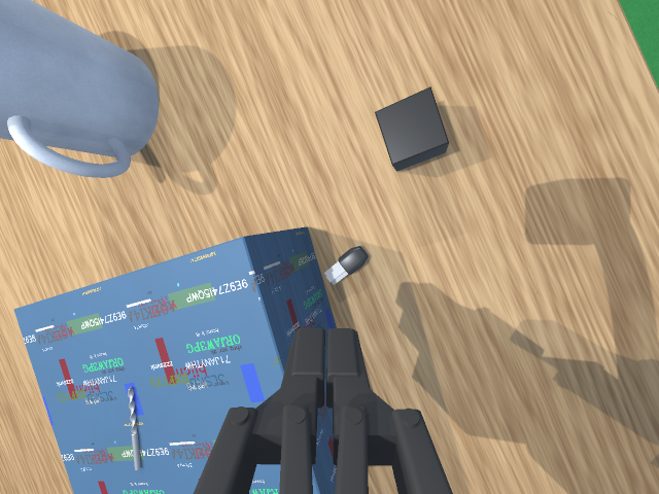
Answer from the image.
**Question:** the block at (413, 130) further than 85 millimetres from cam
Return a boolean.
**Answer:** true

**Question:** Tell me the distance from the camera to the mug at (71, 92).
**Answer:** 203 millimetres

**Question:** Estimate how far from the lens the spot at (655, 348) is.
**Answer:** 184 millimetres

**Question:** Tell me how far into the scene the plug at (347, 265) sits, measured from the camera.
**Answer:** 221 millimetres

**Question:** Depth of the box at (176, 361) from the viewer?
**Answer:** 175 millimetres

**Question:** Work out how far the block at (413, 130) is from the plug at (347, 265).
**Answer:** 97 millimetres

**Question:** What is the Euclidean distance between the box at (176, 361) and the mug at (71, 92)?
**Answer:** 187 millimetres

